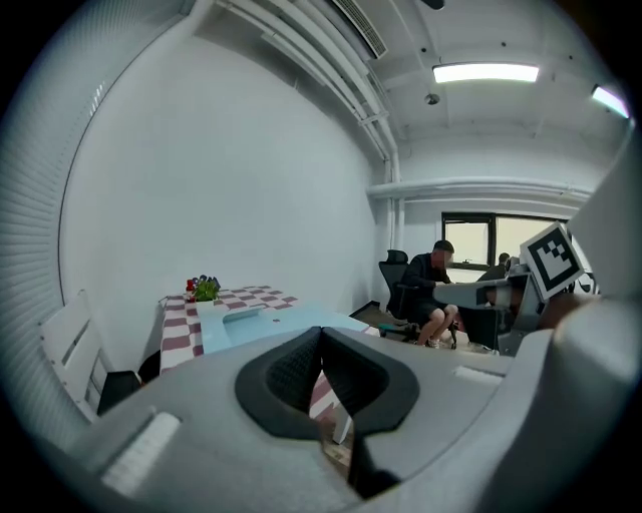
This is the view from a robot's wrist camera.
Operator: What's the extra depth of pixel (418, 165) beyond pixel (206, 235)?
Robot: Close to 1.24 meters.
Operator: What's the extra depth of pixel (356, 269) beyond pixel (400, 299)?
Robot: Close to 0.67 meters.
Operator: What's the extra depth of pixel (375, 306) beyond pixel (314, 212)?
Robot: Close to 1.24 meters.
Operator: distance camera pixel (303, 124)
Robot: Roughly 1.15 meters.
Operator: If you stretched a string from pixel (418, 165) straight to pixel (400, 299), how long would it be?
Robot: Close to 2.10 meters.
